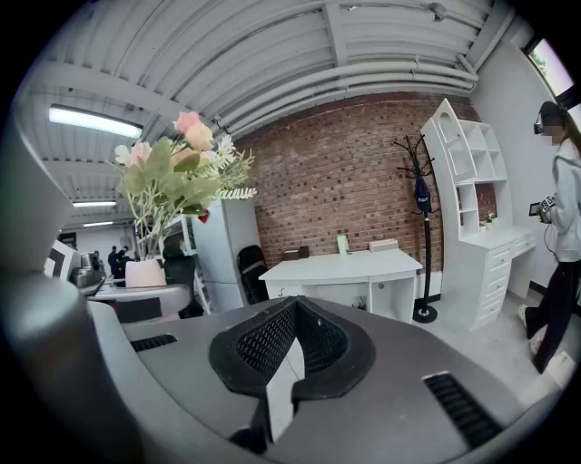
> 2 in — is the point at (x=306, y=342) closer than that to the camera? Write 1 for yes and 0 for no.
0
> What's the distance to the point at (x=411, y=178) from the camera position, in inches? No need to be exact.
~44 in
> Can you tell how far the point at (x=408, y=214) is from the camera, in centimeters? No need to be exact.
~117 cm
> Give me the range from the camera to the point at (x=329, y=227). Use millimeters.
~1455 mm
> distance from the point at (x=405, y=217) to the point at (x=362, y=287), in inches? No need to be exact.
~33 in
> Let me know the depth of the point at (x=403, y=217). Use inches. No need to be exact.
~47 in
